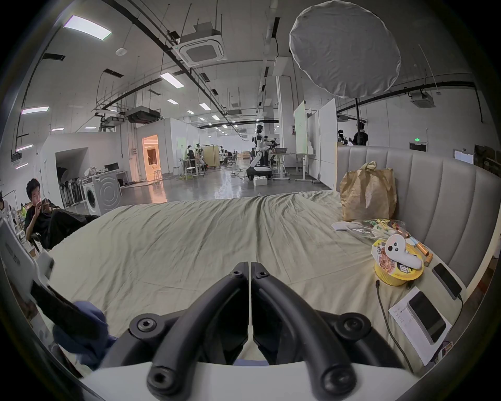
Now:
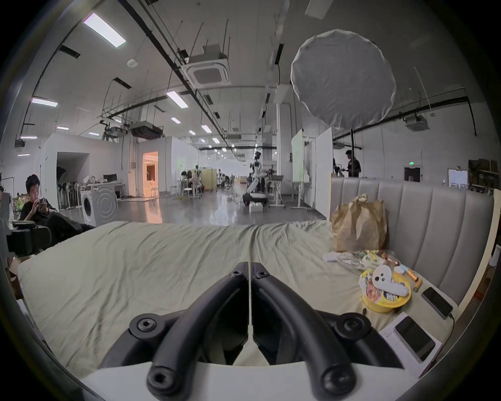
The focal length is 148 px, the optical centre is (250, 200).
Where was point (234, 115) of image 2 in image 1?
[232, 90]
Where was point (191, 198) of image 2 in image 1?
[194, 177]
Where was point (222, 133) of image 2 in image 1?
[221, 110]
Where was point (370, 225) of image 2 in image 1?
[380, 194]
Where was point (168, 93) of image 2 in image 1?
[162, 75]
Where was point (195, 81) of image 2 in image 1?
[188, 60]
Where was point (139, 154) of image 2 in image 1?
[138, 139]
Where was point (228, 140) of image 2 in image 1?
[228, 116]
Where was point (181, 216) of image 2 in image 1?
[186, 194]
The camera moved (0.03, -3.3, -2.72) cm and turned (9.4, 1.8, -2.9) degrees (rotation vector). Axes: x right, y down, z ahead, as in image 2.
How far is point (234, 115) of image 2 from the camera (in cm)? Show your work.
In image 1: (232, 90)
Lens distortion: too large to triangulate
Depth ≈ 671.9 cm
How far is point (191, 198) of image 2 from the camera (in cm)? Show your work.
In image 1: (194, 177)
Lens distortion: small
Without the rotation = (194, 177) rotated by (-9.4, -1.8, 2.9) degrees = (190, 198)
Disparity in x = 190 − 191 = -1 px, too small to triangulate
Depth ≈ 549.2 cm
